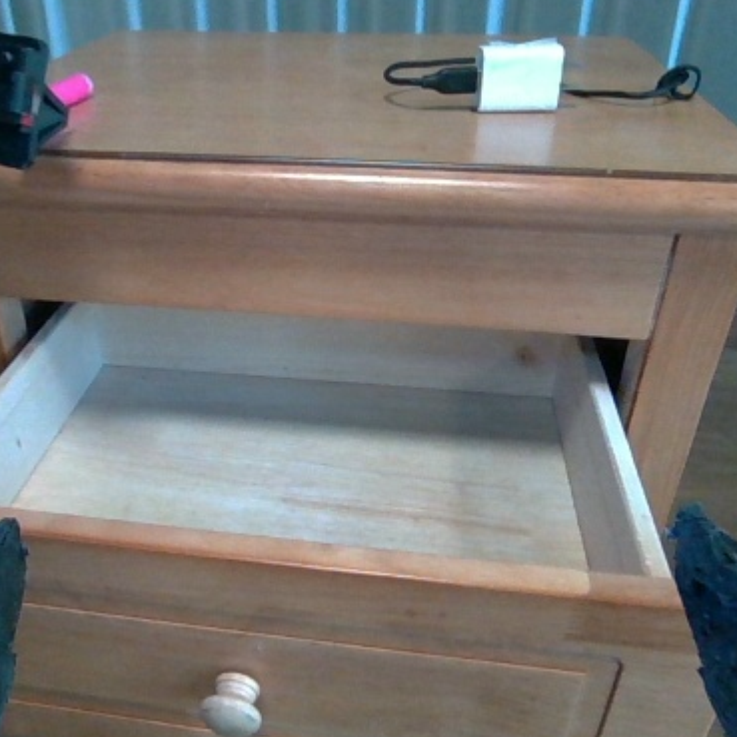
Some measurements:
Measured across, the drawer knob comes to 0.021 m.
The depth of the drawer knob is 0.314 m.
